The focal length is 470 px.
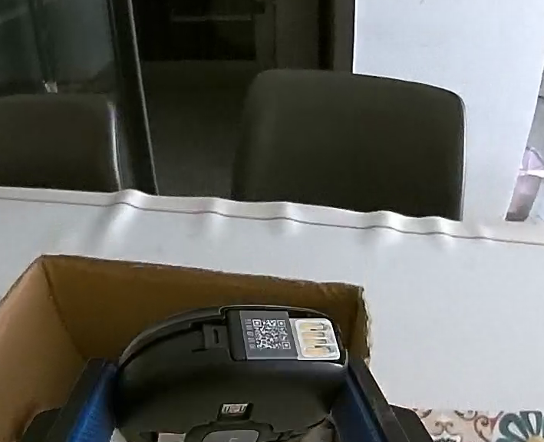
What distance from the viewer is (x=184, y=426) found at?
0.353 ft

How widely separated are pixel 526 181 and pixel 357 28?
0.976 meters

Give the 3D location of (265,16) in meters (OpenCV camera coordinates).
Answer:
(-0.009, -0.702, 1.522)

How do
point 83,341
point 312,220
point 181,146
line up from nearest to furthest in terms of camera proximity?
point 83,341 < point 312,220 < point 181,146

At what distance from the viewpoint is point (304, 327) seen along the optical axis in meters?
0.105

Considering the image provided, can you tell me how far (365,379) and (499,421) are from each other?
0.353 metres

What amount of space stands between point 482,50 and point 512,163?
410 mm

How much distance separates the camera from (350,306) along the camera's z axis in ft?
0.979

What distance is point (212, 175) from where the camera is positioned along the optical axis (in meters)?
2.109

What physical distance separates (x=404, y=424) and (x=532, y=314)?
1.550ft

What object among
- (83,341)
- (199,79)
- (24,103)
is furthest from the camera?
(199,79)

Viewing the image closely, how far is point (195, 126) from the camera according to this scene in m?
2.527

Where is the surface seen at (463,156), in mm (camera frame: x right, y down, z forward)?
(317, -107, 735)

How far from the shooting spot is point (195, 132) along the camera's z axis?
97.22 inches

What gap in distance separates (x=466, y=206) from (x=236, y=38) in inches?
88.46

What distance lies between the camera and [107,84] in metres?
1.609

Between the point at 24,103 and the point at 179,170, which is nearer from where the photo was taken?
the point at 24,103

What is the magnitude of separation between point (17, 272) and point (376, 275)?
433 millimetres

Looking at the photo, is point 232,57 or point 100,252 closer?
point 100,252

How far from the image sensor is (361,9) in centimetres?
122.4

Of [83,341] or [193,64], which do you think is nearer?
[83,341]

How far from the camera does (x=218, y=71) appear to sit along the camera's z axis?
10.643 ft

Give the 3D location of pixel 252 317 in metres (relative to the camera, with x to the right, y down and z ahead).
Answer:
(-0.004, 0.021, 0.103)
